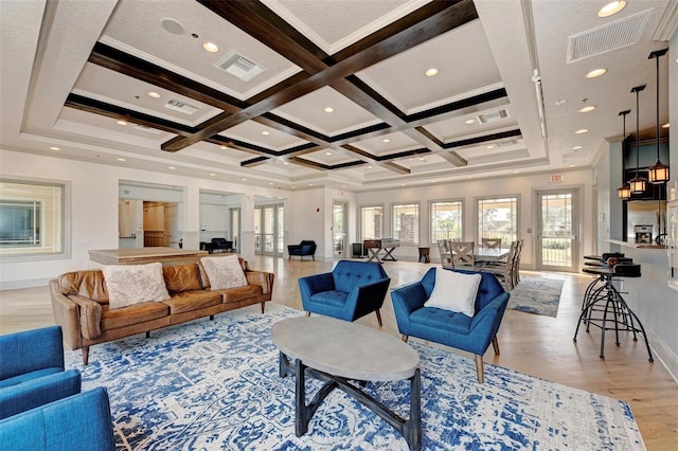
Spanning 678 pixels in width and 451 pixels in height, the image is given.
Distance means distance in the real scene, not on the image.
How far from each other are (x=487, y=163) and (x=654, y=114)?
12.2ft

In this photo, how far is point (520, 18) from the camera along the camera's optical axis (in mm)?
2379

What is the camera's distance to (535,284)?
6465 mm

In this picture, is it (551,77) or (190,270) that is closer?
(551,77)

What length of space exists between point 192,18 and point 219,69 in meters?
0.87

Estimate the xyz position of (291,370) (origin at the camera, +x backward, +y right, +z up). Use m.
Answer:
(-2.49, -0.39, -1.21)

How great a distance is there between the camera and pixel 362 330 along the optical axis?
2.42m

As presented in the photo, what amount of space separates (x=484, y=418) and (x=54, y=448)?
2.28m

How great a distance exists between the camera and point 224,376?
2.57 m

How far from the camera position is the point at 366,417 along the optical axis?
6.61ft

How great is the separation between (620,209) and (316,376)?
602 cm

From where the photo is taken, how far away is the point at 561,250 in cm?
823

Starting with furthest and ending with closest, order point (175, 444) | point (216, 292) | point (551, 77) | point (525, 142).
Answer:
point (525, 142) > point (216, 292) > point (551, 77) > point (175, 444)

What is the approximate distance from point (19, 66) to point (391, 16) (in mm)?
3726

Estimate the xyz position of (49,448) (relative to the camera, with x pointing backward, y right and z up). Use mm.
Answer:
(-1078, -1049, -807)

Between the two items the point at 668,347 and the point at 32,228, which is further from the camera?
the point at 32,228

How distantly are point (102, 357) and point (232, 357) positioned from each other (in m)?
1.31

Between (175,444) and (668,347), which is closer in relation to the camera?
(175,444)

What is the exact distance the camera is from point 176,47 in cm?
319

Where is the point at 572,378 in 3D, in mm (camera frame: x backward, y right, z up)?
(-2547, 1998, -1309)

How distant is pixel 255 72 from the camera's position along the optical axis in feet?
12.0

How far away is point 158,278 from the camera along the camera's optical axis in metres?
3.66

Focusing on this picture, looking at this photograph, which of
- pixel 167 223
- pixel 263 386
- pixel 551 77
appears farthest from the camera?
pixel 167 223
